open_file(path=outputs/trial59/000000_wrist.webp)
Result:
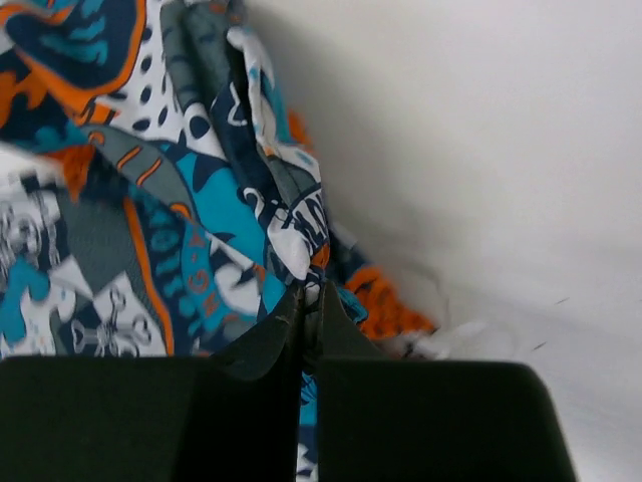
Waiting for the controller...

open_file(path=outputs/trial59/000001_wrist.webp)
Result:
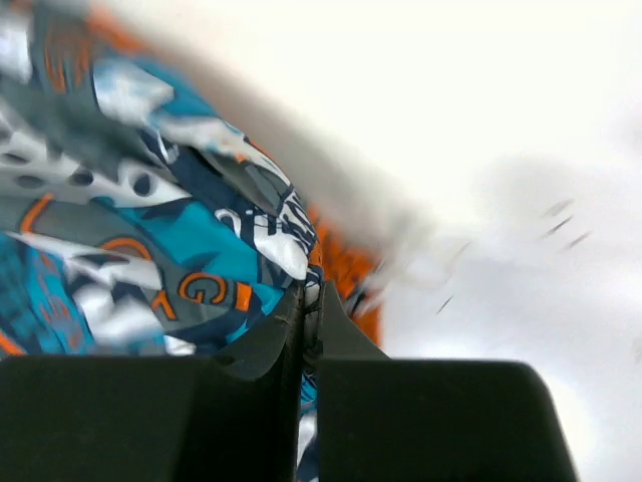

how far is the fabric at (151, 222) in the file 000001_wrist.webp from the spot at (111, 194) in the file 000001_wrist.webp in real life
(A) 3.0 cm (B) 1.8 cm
A
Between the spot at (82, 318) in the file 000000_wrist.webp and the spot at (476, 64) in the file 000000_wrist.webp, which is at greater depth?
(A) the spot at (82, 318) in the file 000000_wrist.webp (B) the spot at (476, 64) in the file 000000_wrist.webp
A
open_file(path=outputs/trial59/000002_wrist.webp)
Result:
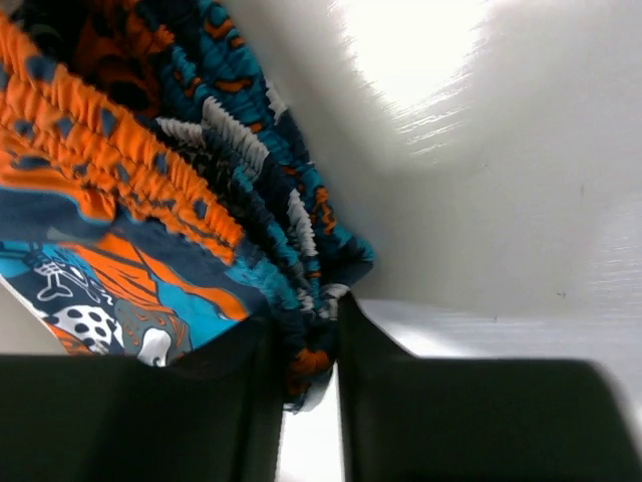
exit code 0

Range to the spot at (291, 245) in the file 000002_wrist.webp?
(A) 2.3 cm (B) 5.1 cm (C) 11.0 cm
C
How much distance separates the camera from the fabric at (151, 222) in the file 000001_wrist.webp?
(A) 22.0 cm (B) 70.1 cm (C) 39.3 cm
A
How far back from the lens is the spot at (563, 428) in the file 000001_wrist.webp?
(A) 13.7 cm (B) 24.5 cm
B
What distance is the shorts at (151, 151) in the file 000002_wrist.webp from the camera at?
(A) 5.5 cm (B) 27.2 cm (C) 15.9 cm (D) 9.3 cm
D
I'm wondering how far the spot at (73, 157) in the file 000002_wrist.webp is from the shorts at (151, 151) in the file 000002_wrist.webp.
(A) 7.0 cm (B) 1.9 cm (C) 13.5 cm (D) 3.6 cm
B
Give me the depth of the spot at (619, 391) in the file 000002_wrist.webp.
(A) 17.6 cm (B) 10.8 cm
B
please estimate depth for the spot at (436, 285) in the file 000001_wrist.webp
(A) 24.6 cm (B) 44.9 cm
A
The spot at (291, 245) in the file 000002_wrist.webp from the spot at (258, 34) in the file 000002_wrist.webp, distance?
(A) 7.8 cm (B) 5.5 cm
B
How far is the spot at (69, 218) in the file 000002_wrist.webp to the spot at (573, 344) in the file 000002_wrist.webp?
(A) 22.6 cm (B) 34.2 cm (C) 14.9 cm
C
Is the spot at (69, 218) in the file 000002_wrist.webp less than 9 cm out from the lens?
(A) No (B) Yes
A
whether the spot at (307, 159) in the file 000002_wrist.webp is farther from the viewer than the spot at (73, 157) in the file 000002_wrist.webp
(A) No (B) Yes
B
